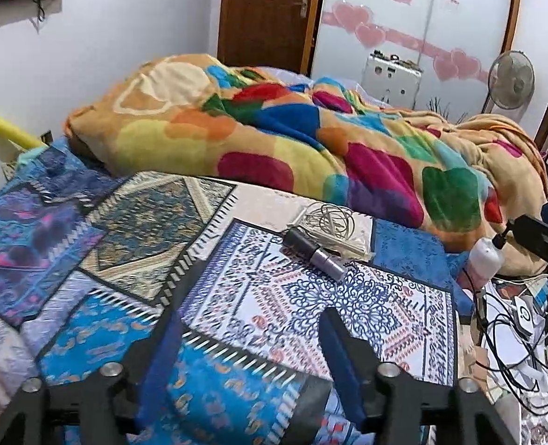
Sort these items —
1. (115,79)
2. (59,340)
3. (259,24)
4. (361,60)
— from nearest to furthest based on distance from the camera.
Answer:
(59,340) → (115,79) → (361,60) → (259,24)

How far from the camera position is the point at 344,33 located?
66.28 inches

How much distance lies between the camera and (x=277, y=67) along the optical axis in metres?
2.454

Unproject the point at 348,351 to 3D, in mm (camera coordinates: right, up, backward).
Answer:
(25, -42, -86)

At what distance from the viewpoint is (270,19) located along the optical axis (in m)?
2.175

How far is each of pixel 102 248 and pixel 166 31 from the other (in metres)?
2.061

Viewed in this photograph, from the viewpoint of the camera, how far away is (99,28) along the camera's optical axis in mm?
1038

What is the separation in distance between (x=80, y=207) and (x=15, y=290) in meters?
0.158

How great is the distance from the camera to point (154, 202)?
409 millimetres

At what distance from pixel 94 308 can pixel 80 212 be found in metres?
0.163

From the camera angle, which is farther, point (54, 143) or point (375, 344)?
point (54, 143)

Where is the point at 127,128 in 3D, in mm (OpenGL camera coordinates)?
(-297, 200, -515)

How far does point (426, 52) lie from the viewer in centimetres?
162.0

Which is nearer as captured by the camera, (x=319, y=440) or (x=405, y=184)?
(x=319, y=440)

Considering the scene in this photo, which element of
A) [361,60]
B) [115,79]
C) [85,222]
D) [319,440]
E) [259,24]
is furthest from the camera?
[259,24]

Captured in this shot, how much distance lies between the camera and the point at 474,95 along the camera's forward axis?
66.88 inches

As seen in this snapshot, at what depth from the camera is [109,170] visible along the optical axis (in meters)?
0.544

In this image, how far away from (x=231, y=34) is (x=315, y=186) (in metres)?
2.588

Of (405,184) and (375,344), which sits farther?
(405,184)

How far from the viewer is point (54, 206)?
0.333 m

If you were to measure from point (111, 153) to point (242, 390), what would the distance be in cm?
52.2

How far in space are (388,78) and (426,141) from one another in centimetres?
126.4

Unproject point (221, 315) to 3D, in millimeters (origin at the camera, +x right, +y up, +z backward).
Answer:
(-54, -95, -281)
